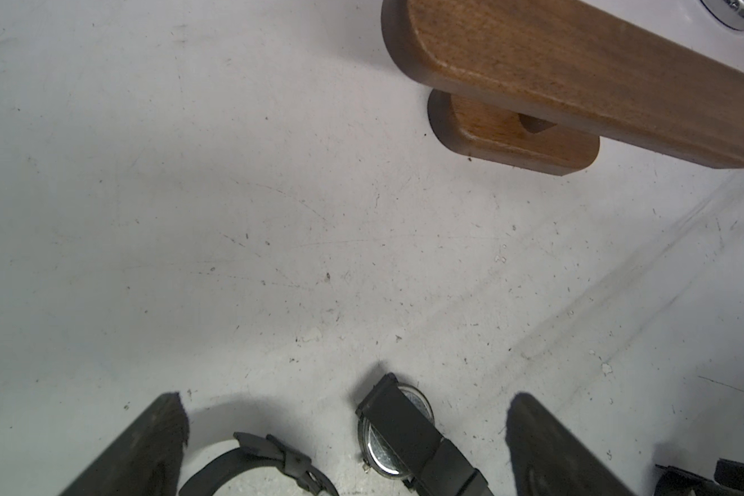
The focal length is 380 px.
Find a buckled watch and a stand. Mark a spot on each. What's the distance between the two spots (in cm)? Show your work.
Buckled watch: at (276, 464), depth ≈ 15.2 cm
Stand: at (580, 55), depth ≈ 16.3 cm
Gap across the image ≈ 20.4 cm
Depth gap = 16.3 - 15.2 = 1.1 cm
Straight-line distance = √(gap across the image² + depth gap²) = √(20.4² + 1.1²) = 20.4 cm
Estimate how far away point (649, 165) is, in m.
0.306
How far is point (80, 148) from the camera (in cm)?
16.4
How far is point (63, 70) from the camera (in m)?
0.167
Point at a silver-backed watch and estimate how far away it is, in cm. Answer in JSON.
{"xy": [399, 436], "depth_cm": 17.5}
